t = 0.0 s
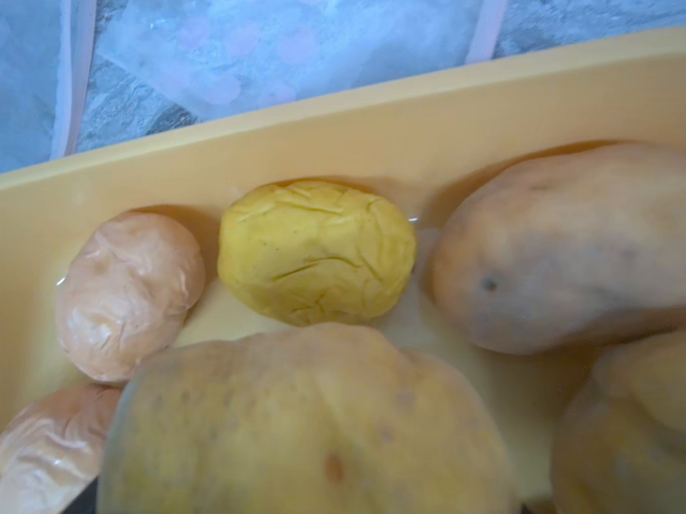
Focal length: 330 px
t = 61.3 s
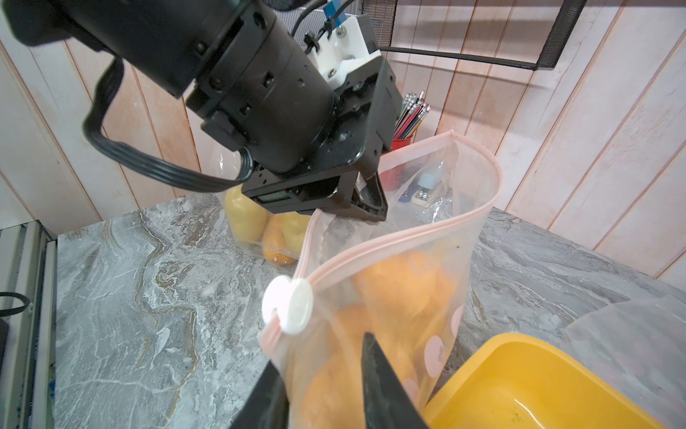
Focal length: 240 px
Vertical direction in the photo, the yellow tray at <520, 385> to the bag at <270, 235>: up.
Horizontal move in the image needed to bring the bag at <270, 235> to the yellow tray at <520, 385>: right.
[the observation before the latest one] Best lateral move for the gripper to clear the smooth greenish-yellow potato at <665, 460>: left.
